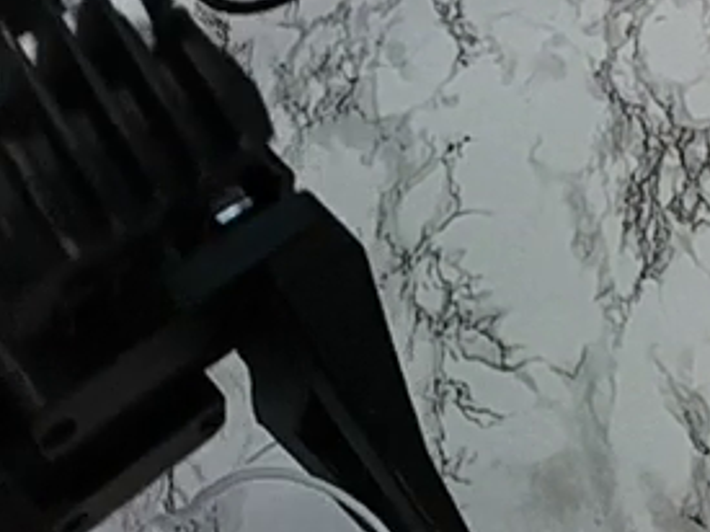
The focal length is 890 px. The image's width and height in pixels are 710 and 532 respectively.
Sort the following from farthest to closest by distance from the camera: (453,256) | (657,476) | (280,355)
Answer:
(453,256), (657,476), (280,355)

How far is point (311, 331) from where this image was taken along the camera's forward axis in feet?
0.531

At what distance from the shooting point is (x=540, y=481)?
34.4 centimetres

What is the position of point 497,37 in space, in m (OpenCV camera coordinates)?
(0.083, -0.138, 0.520)

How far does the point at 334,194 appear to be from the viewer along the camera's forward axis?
47.3 cm

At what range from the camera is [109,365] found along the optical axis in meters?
0.150

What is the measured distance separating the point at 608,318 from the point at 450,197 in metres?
0.109

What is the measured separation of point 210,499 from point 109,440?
20.3 centimetres

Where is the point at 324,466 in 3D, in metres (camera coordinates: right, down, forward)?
(-0.007, 0.044, 0.194)

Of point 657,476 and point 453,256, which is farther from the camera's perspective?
point 453,256

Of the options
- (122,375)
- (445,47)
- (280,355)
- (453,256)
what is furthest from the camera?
(445,47)

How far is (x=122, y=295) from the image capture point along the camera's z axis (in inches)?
6.10

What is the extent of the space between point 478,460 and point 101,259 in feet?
0.804

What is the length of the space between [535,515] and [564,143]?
0.668ft

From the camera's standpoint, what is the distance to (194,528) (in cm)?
37.3

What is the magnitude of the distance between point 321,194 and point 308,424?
29.3cm

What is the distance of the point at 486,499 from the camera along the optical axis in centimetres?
34.6

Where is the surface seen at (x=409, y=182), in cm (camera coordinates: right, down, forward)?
(2.8, -4.4, 46.4)

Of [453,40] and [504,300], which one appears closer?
[504,300]

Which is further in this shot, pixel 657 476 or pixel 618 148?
pixel 618 148

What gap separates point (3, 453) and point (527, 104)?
375 mm

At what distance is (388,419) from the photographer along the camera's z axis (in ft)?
0.534

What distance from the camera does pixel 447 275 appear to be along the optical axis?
0.420 m
